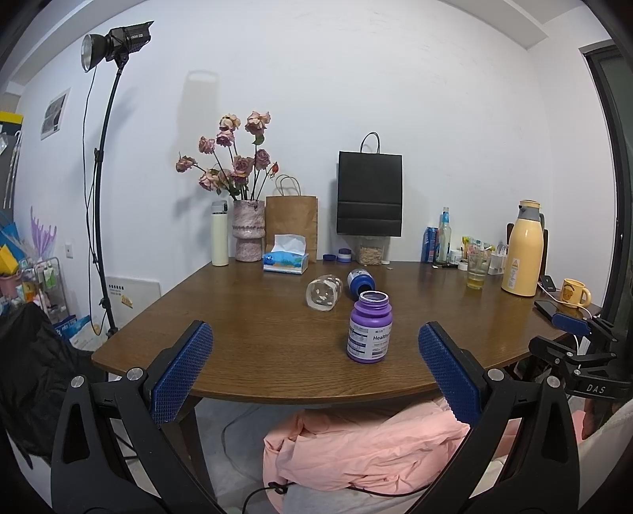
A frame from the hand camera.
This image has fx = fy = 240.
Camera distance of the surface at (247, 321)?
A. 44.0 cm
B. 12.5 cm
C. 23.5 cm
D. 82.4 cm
A. 44.0 cm

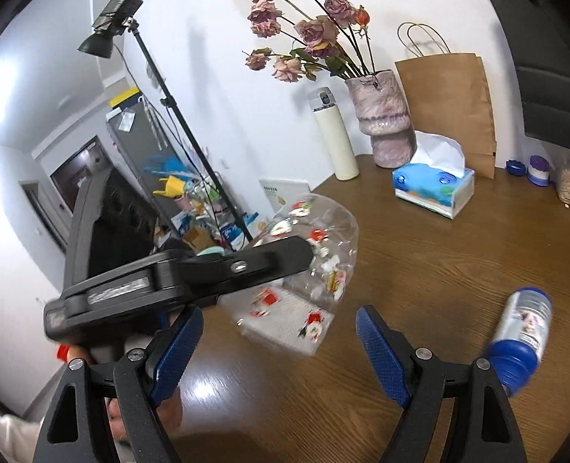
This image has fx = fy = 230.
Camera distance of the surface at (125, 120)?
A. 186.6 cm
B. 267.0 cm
A. 186.6 cm

